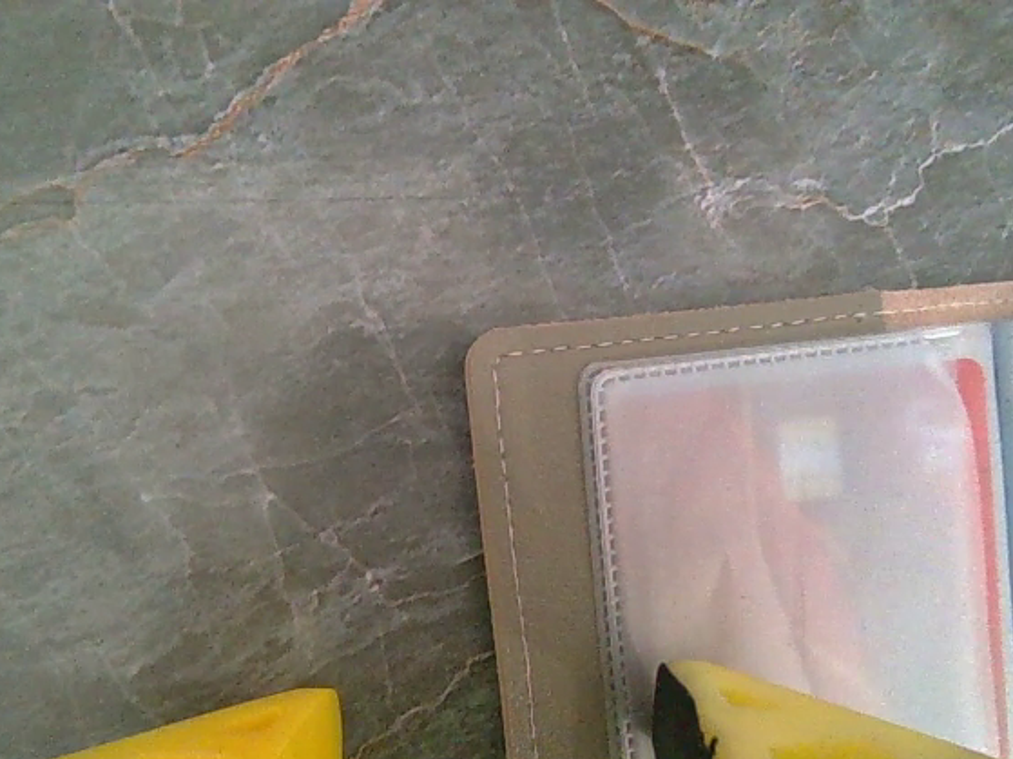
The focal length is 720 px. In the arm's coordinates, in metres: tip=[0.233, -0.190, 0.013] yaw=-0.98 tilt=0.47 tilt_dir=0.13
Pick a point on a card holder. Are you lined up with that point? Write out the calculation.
Card holder: pixel (540, 546)
Where the gripper would land: (488, 688)
Gap right in the picture ≈ 0.008 m
Gap up in the picture ≈ 0.020 m
Picture right, in the arm's axes = (cos(yaw), sin(yaw)) = (cos(-0.98), sin(-0.98)) = (0.557, -0.830)
Picture up, in the arm's axes = (-sin(yaw), cos(yaw)) = (0.830, 0.557)
Move = gap right * picture right + gap up * picture up = 0.008 * (0.557, -0.830) + 0.020 * (0.830, 0.557) = (0.021, 0.005) m
Goal = tip + move = (0.233, -0.190) + (0.021, 0.005) = (0.254, -0.185) m
Distance to move = sqrt(0.021^2 + 0.005^2) = 0.022 m
Lined up (within 0.02 m)? 0.022 >= 0.02, so no
